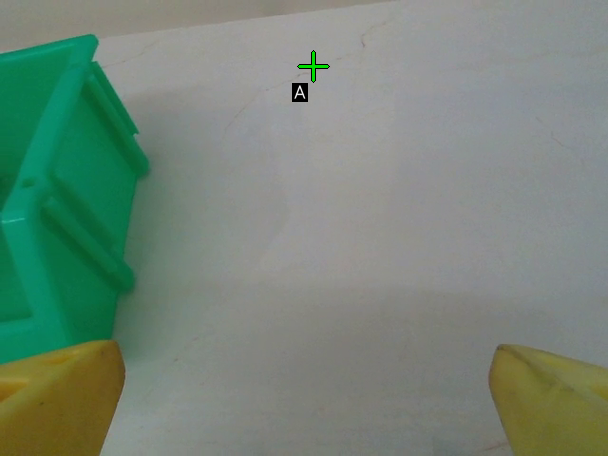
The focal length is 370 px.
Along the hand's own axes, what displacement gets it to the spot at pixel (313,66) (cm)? The move is 0.6cm right, 5.3cm up and 26.3cm forward.
